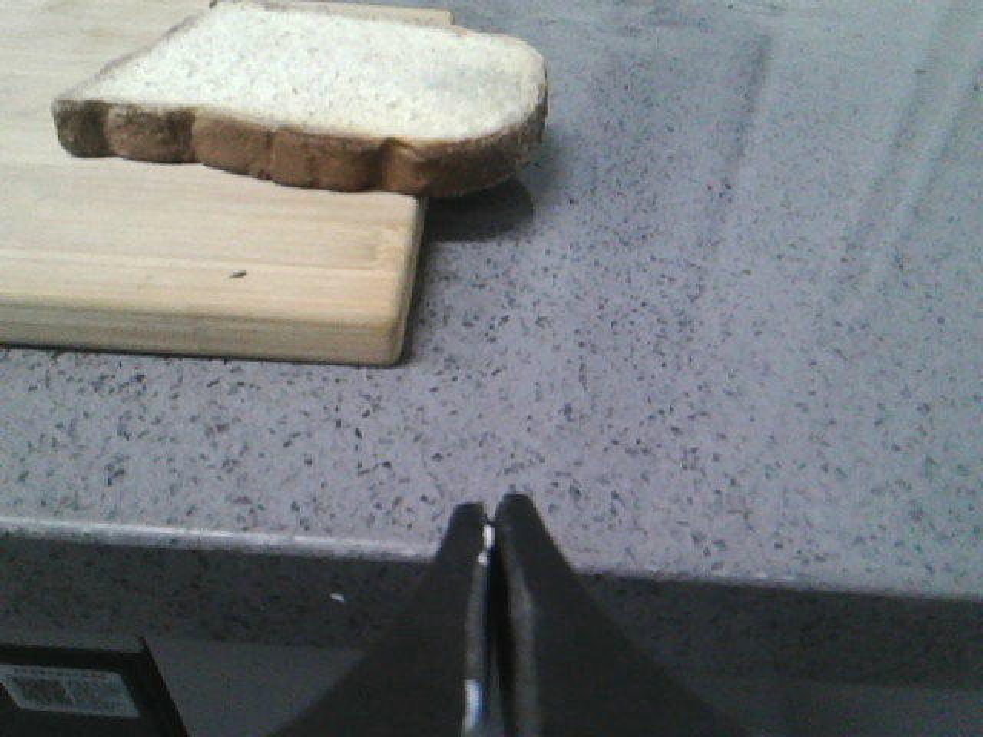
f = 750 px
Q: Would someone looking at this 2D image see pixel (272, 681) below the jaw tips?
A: yes
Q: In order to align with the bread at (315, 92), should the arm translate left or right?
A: left
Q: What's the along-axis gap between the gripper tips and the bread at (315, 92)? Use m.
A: about 0.155 m
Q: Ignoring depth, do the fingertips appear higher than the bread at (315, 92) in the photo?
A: no
